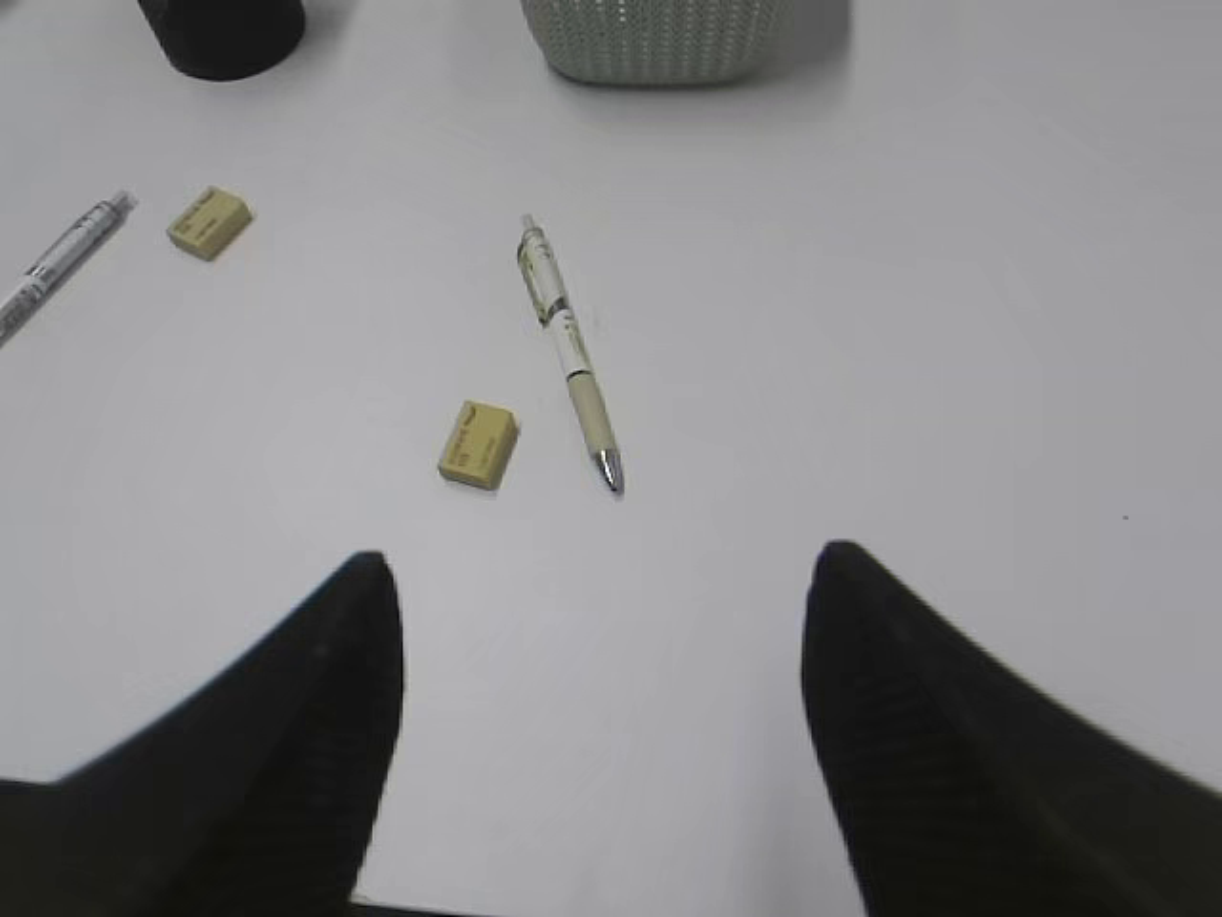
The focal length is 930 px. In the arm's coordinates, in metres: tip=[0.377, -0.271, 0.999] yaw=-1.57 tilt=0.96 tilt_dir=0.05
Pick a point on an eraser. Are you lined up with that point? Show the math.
Eraser: at (482, 440)
Spot straight below the gripper: (644, 837)
Offset right in the picture ~ -0.059 m
Offset up in the picture ~ 0.144 m
Picture right, in the arm's axes = (cos(yaw), sin(yaw)) = (cos(-1.57), sin(-1.57)) = (0.001, -1.000)
Picture up, in the arm's axes = (-sin(yaw), cos(yaw)) = (1.000, 0.001)
Move = offset right * picture right + offset up * picture up = -0.059 * (0.001, -1.000) + 0.144 * (1.000, 0.001) = (0.144, 0.059) m
Target = tip + move = (0.377, -0.271) + (0.144, 0.059) = (0.521, -0.212) m
Length of the move = sqrt(0.144**2 + 0.059**2) = 0.156 m
Lined up (within 0.02 m)? 0.156 >= 0.02, so no
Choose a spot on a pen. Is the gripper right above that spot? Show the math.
Pen: at (537, 258)
Spot straight below the gripper: (644, 837)
Offset right in the picture ~ -0.039 m
Offset up in the picture ~ 0.238 m
Picture right, in the arm's axes = (cos(yaw), sin(yaw)) = (cos(-1.57), sin(-1.57)) = (0.001, -1.000)
Picture up, in the arm's axes = (-sin(yaw), cos(yaw)) = (1.000, 0.001)
Move = offset right * picture right + offset up * picture up = -0.039 * (0.001, -1.000) + 0.238 * (1.000, 0.001) = (0.238, 0.039) m
Target = tip + move = (0.377, -0.271) + (0.238, 0.039) = (0.615, -0.232) m
Length of the move = sqrt(0.238**2 + 0.039**2) = 0.241 m
Lined up (within 0.02 m)? 0.241 >= 0.02, so no
